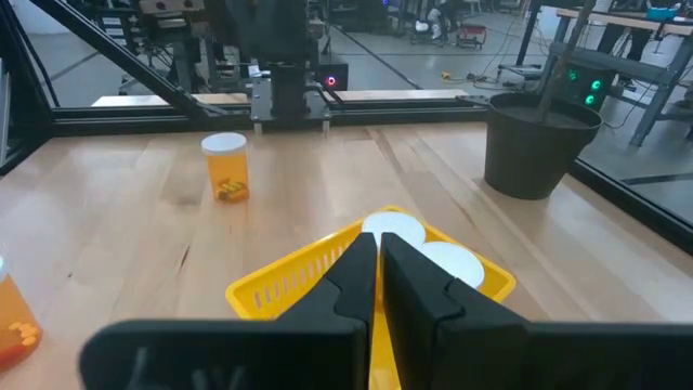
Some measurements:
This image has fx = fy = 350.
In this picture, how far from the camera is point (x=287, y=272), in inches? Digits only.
9.4
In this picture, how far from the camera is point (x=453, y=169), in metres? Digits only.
0.481
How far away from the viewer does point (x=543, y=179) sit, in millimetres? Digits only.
401
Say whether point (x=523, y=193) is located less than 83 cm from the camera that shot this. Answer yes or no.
yes
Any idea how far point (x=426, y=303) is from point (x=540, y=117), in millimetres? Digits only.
409
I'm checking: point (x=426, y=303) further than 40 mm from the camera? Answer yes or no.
yes
